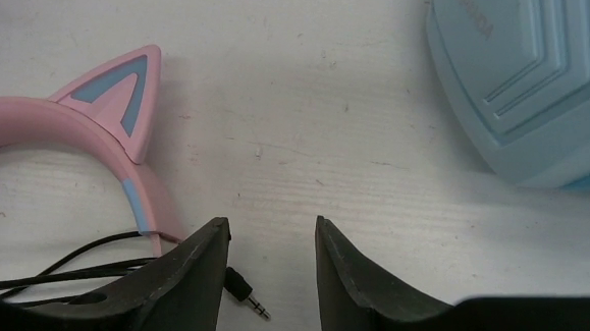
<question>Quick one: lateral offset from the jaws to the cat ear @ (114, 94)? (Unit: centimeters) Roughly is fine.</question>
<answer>left 7 cm</answer>
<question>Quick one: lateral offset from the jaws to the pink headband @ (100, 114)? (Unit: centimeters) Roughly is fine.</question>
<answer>left 7 cm</answer>
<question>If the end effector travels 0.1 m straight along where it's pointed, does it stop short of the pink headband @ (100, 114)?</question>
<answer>no</answer>
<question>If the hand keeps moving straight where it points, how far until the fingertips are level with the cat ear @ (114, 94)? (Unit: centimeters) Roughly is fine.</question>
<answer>approx. 5 cm</answer>
